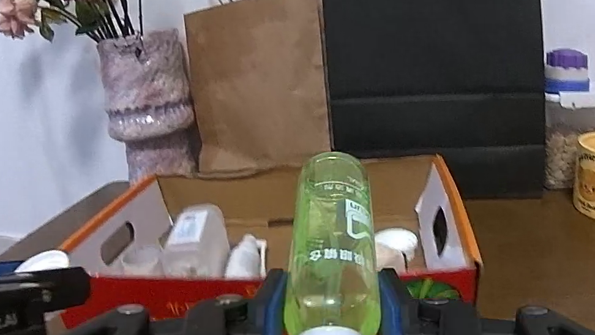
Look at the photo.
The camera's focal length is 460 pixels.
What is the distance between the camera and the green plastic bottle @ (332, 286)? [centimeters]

12.2

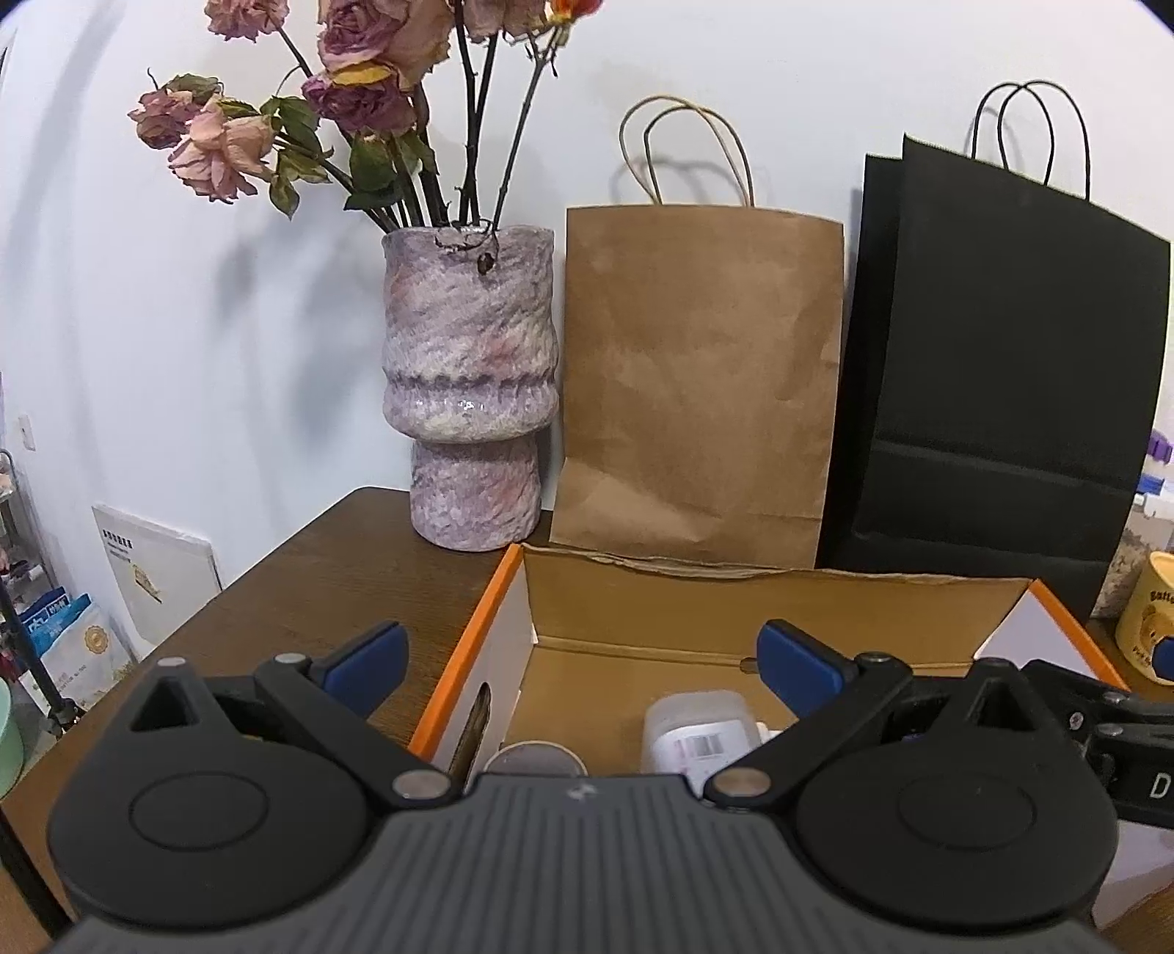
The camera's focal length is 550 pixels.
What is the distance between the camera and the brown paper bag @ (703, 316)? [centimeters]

35.7

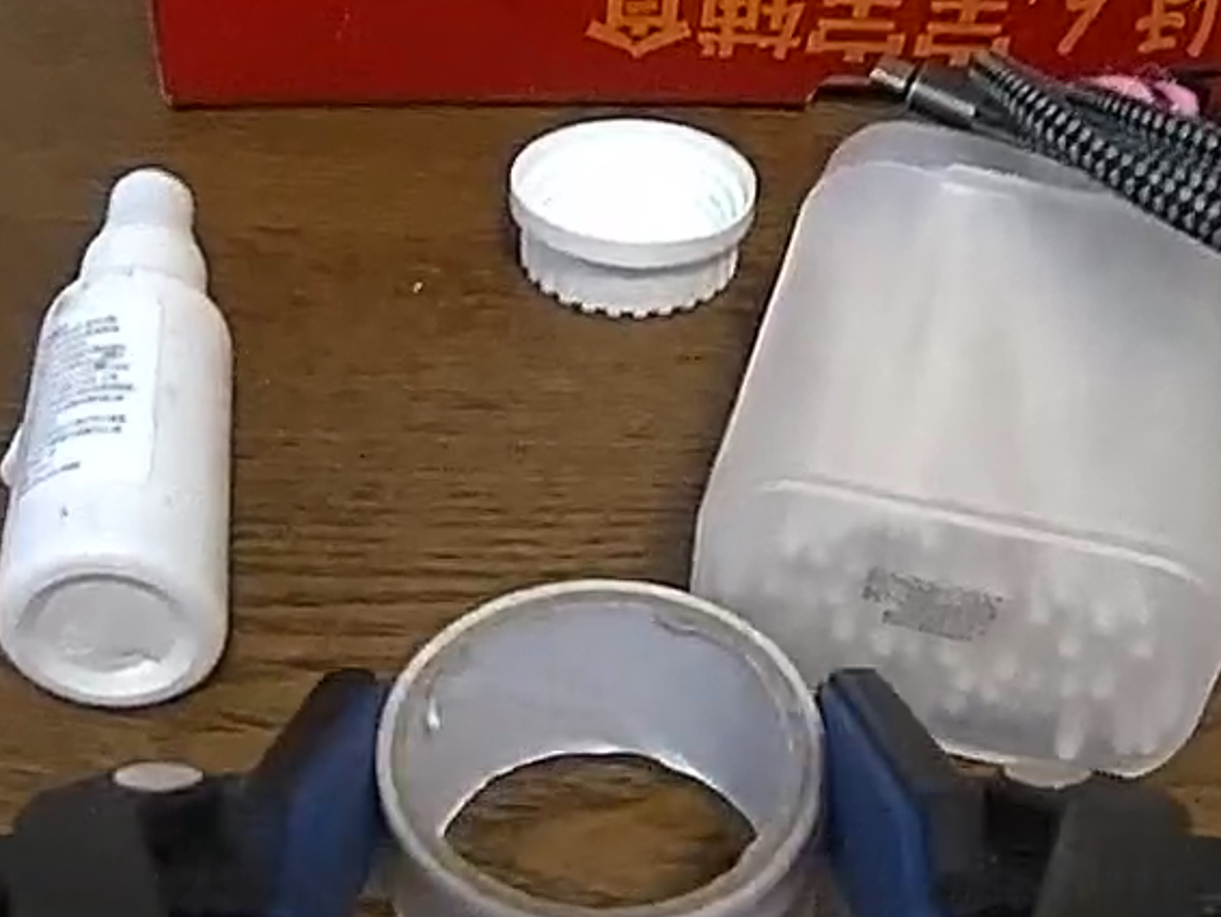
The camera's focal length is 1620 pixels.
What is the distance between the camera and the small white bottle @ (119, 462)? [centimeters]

18.5

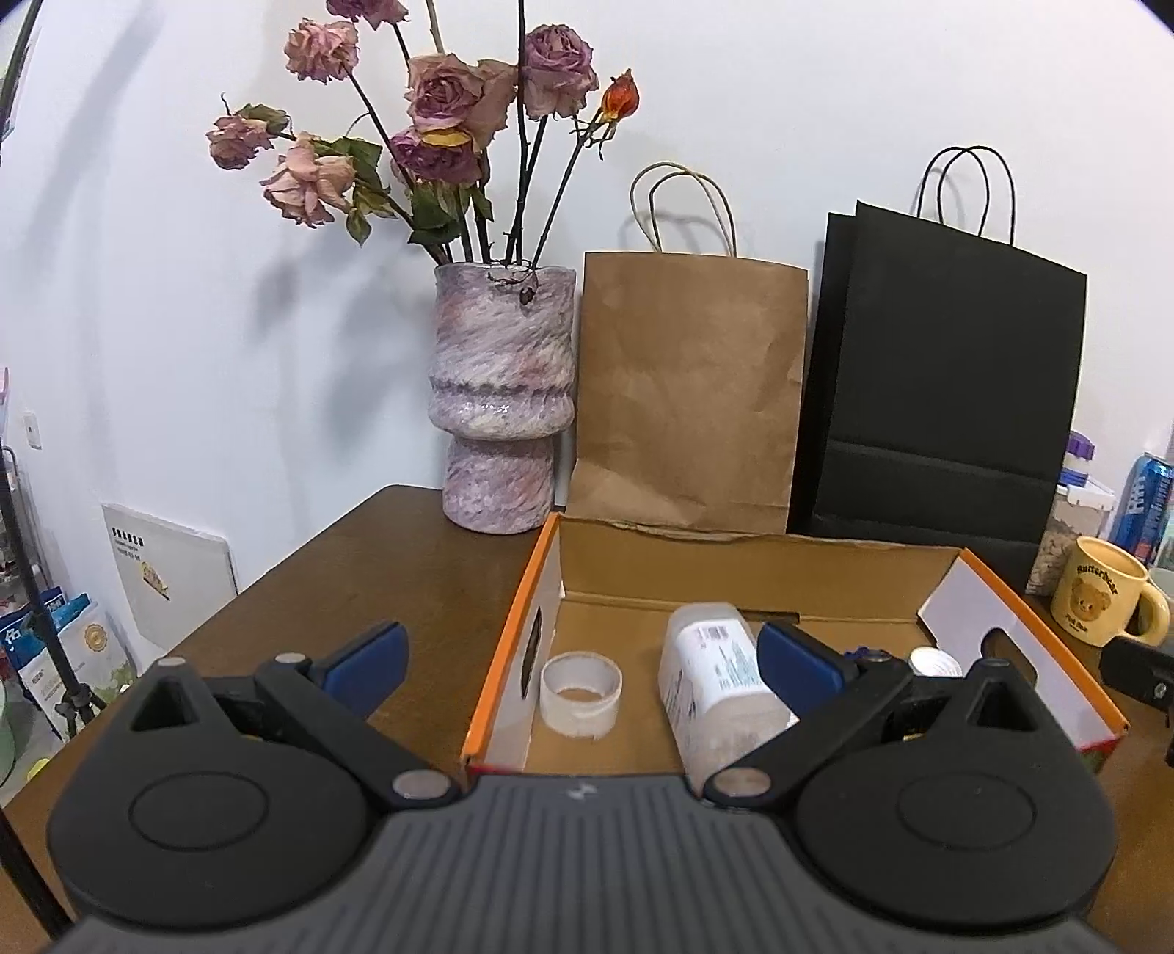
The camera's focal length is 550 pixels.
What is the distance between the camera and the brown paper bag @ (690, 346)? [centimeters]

45.8

